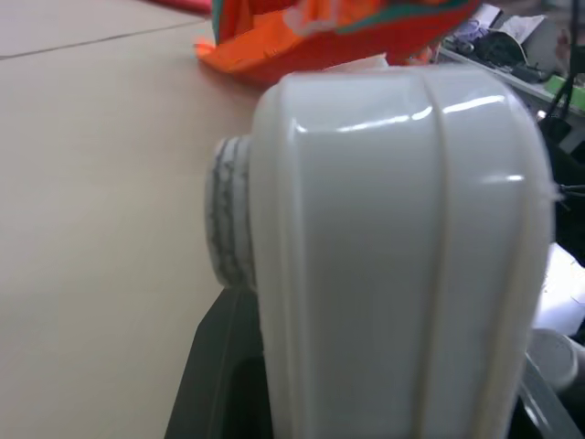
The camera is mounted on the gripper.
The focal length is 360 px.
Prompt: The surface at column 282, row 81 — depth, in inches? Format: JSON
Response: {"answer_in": 2.2}

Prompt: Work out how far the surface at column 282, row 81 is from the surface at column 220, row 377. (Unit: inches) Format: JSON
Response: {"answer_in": 1.9}

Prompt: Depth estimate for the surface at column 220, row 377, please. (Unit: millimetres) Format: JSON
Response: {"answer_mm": 57}

